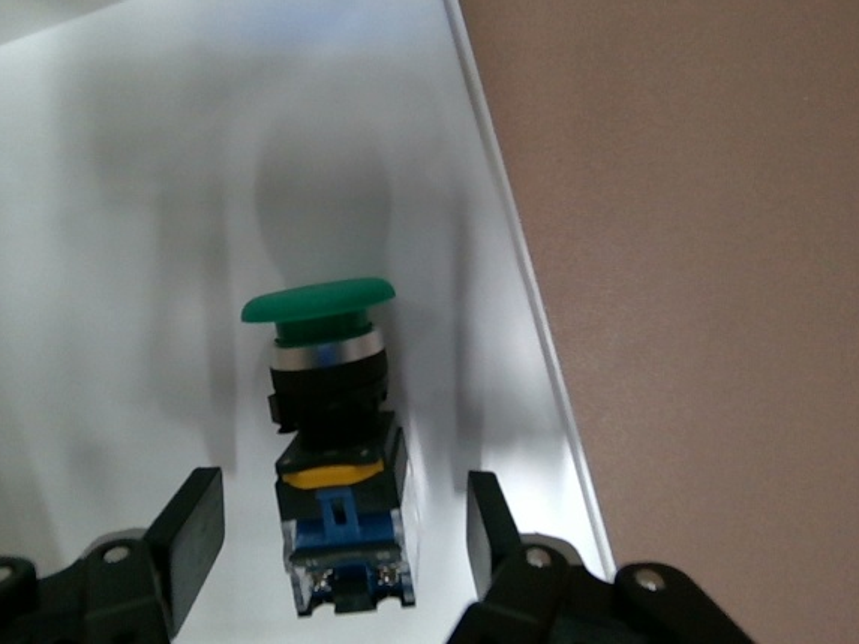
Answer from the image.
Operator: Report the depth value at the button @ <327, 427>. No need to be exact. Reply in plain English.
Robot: The scene depth at the button @ <327, 427> is 14 cm.
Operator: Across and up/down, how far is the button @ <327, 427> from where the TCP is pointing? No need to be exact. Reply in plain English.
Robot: Getting the TCP in line with the button @ <327, 427> takes 0 cm left and 3 cm up.
